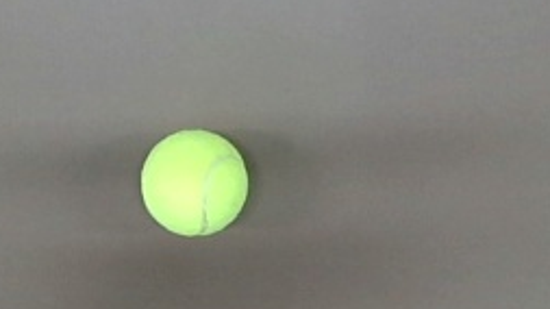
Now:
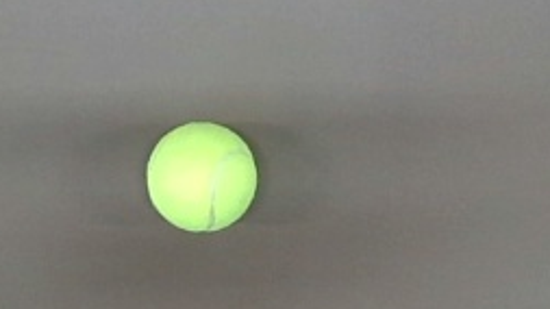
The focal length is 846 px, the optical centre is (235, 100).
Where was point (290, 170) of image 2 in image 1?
[283, 175]
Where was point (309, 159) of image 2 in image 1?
[300, 164]
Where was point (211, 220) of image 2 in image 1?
[204, 224]
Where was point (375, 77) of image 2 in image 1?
[360, 81]
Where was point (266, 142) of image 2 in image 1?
[257, 148]
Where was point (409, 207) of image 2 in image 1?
[400, 208]
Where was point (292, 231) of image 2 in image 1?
[286, 235]
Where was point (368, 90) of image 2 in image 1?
[355, 94]
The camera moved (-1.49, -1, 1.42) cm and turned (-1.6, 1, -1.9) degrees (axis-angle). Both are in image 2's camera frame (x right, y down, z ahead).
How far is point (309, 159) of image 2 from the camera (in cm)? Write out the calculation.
Same point in image 1: (300, 164)
Lens distortion: small
Without the rotation = (300, 164) rotated by (1.6, -1, 1.9) degrees = (283, 142)
Parallax in x = 283 - 309 = -26 px
Pixels from centre = 283 - 235 = 48 px
Depth = (focal length * move right - pixels from centre * move ahead) / parallax = (846 * (-1.49) - 48 * 1.42) / (-26) = (-1260.54 - 68.16) / (-26) = -1328.7 / (-26) = 51.1 cm
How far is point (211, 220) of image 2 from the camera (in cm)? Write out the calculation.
Same point in image 1: (204, 224)
Lens distortion: small
Without the rotation = (204, 224) rotated by (1.6, -1, 1.9) degrees = (186, 199)
Parallax in x = 186 - 211 = -25 px
Pixels from centre = 186 - 235 = -49 px
Depth = (focal length * move right - pixels from centre * move ahead) / parallax = (846 * (-1.49) - (-49) * 1.42) / (-25) = (-1260.54 - (-69.58)) / (-25) = -1190.96 / (-25) = 47.6 cm
